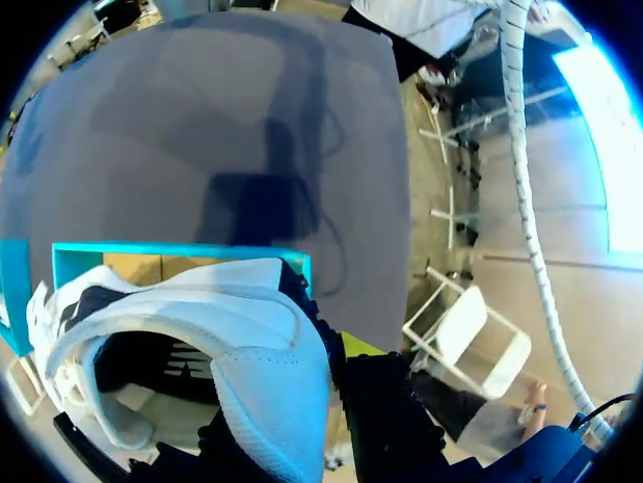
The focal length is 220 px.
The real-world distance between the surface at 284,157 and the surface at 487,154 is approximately 184.4 centimeters.
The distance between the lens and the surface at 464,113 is 133.9 centimeters.
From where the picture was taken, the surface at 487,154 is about 133.3 centimeters away.
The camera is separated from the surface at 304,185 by 35.8 centimeters.
